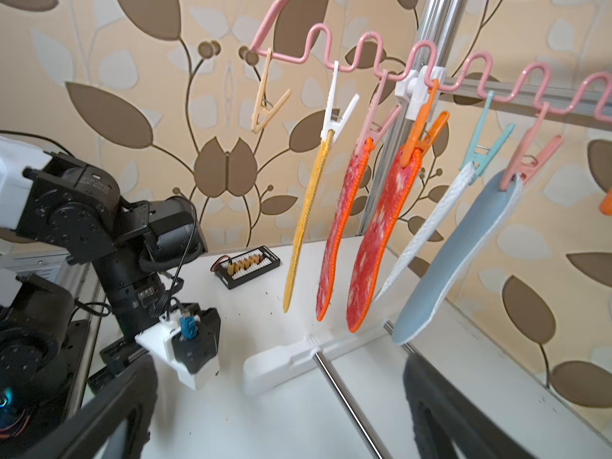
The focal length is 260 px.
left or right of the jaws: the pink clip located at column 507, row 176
right
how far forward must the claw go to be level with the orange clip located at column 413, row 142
20.5 centimetres
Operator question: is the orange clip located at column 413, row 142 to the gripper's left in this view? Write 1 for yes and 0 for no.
0
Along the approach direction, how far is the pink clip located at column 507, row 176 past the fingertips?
18.7 centimetres
